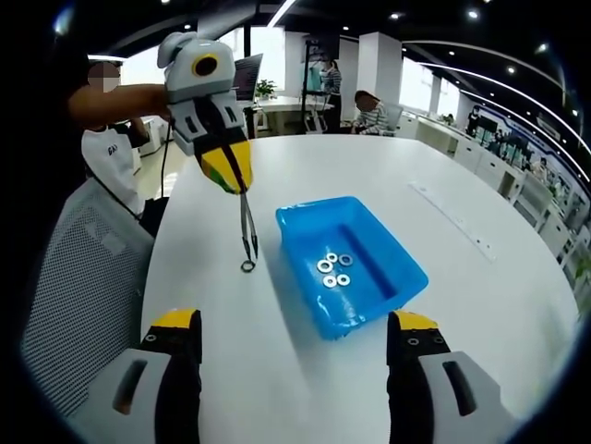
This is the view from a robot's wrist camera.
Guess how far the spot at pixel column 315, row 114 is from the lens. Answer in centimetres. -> approx. 205.3 cm
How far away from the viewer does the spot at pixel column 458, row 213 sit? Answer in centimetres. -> approx. 35.7 cm
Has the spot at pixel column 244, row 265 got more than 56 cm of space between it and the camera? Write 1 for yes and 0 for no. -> 0
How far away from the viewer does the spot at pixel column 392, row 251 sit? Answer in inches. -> approx. 8.3 in
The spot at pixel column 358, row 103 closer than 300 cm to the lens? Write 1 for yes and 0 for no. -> 1
